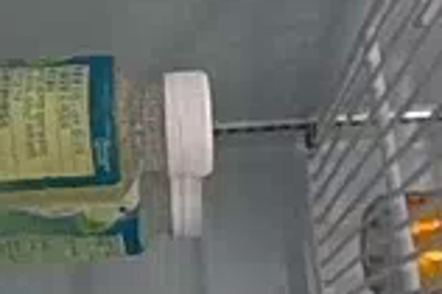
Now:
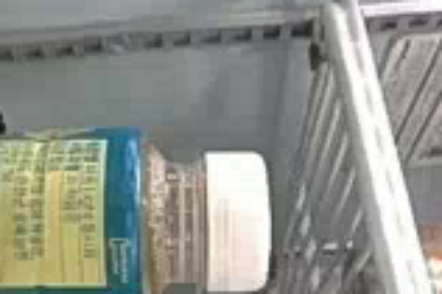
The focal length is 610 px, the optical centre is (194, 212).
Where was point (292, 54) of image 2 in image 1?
out of view
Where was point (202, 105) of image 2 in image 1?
out of view
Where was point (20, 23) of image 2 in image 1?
out of view
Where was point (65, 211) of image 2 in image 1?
moved
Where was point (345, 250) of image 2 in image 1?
out of view
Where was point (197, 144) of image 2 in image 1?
out of view
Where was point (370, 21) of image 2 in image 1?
out of view
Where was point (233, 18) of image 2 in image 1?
out of view
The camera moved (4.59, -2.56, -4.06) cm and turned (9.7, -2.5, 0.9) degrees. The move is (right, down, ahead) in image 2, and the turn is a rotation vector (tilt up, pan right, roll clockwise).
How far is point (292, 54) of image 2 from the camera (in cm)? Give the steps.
Same point in image 1: out of view, so can't triangulate
Estimated depth: about 30.3 cm
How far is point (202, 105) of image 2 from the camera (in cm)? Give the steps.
Same point in image 1: out of view, so can't triangulate
Estimated depth: about 33.7 cm
